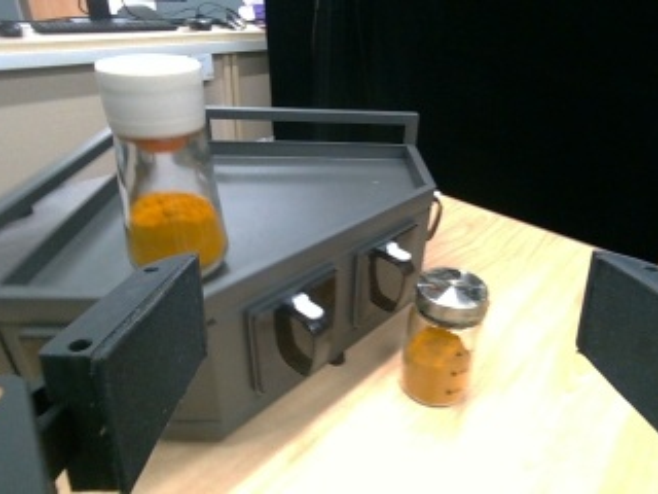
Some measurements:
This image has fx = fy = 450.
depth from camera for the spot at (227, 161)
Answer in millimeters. About 505 mm
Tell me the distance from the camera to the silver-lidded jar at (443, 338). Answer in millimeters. About 292 mm
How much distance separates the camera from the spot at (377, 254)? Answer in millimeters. About 332 mm
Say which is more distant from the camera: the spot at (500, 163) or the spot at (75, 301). The spot at (500, 163)
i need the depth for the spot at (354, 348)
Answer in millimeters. About 378 mm
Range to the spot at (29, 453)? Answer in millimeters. About 51 mm
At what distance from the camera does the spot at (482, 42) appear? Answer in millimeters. About 1189 mm
